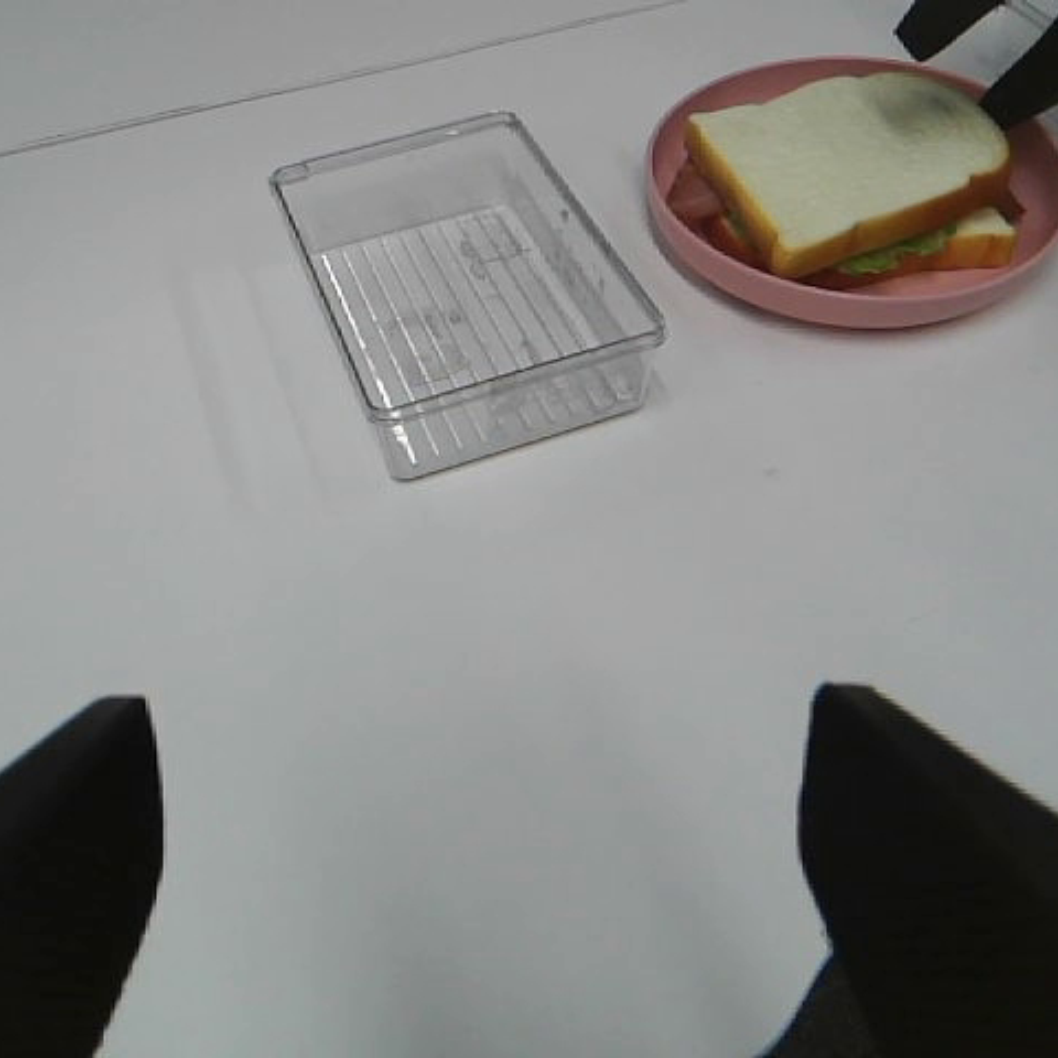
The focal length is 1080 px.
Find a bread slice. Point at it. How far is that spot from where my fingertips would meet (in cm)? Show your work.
Where the fingertips would meet: pixel (475, 766), depth ≈ 12.1 cm
Bread slice: pixel (845, 166), depth ≈ 52.5 cm
Ahead = object depth - fingertip depth = 52.5 - 12.1 = 40.4 cm
Right of the fingertips ≈ 17.7 cm
Down from the fingertips ≈ -18.3 cm
Straight-line distance = sqrt(ahead^2 + right^2 + down^2) = sqrt(40.4^2 + 17.7^2 + (-18.3)^2) = 47.8 cm
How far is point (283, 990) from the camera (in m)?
0.339
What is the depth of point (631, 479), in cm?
46.9
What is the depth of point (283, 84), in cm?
69.7
